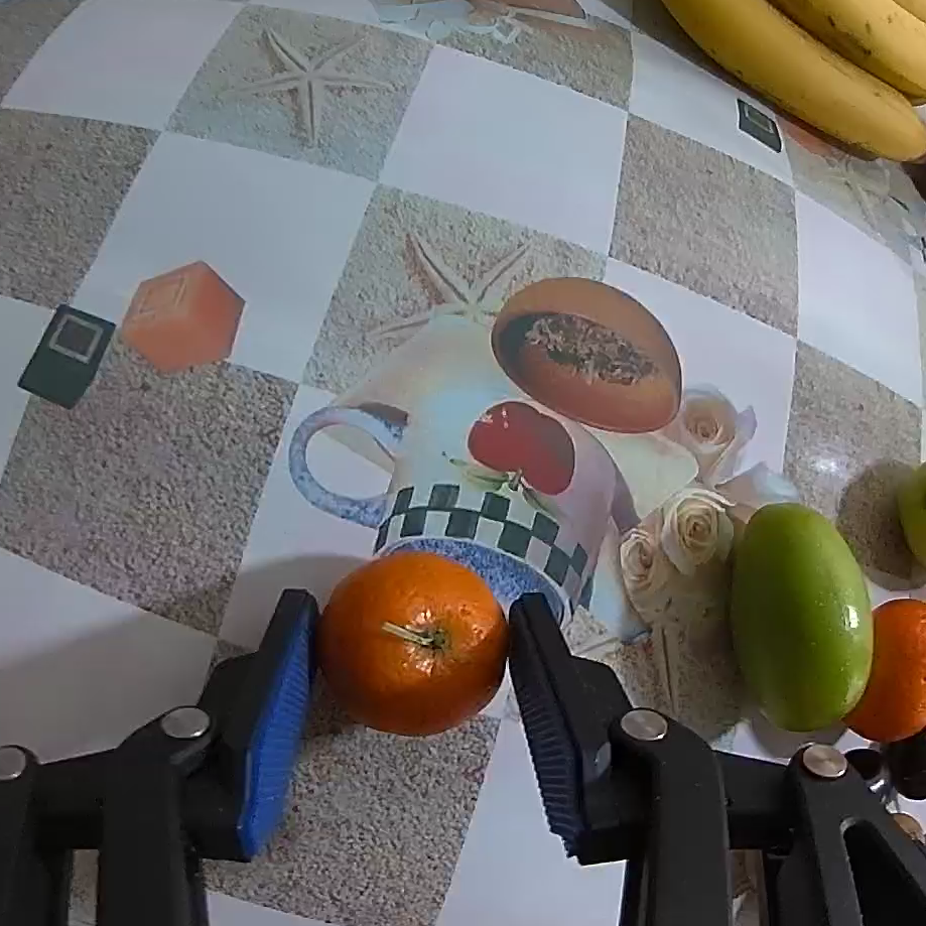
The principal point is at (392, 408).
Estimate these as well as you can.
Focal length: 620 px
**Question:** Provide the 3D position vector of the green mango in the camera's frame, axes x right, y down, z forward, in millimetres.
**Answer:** (87, 38, 114)

